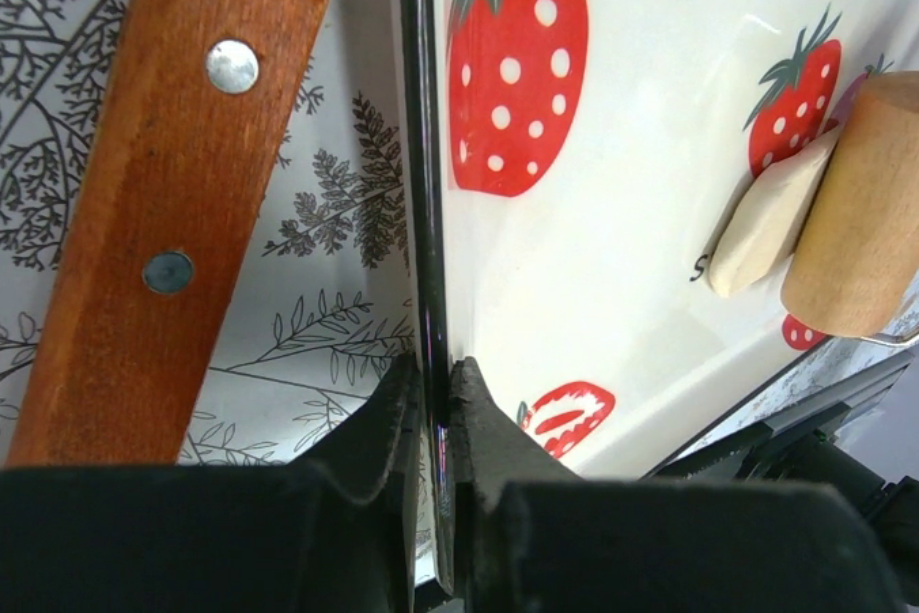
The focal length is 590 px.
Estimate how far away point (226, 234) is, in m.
0.087
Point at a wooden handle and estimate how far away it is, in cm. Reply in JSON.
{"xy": [186, 143], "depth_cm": 7.7}
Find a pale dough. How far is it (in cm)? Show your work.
Pixel: (760, 238)
Endpoints: (729, 295), (810, 143)
Apparent size = √((810 − 729)² + (295 − 143)²) = 172 px
True size ≈ 6.1 cm
Depth = focal length × true size ÷ apparent size = 590 × 6.1 ÷ 172 = 20.9 cm
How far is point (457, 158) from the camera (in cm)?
12.1
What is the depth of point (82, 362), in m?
0.084
